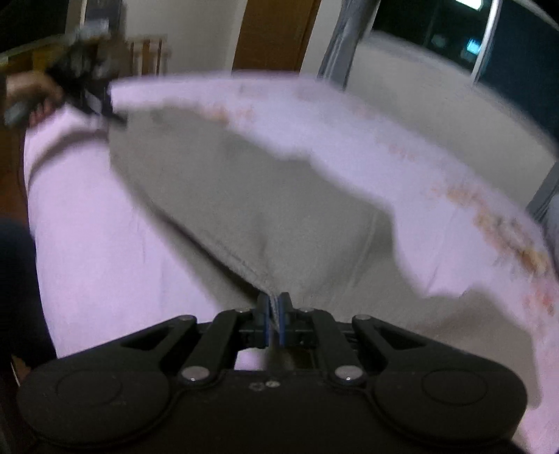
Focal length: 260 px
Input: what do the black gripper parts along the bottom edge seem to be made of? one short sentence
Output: They look like black plastic, held together with metal screws.
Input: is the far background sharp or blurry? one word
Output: Blurry
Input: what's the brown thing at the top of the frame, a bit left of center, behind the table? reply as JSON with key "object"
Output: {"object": "door"}
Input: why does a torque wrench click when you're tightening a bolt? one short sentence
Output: It clicks to tell you the set torque has been reached.
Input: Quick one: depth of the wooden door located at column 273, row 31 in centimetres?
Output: around 169cm
